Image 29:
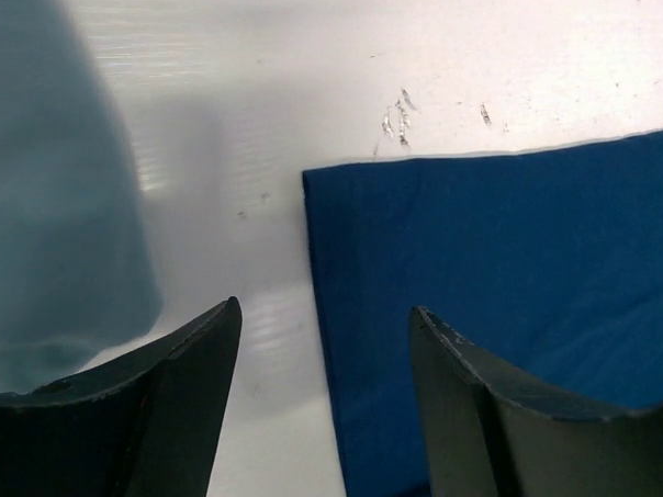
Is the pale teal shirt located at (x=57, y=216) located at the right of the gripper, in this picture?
No.
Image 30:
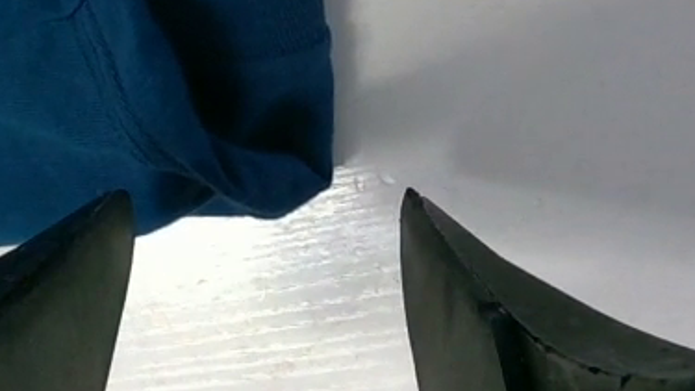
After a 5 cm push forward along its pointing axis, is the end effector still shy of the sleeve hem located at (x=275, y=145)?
No.
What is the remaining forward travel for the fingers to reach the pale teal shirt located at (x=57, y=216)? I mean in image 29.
3.2 cm or so.
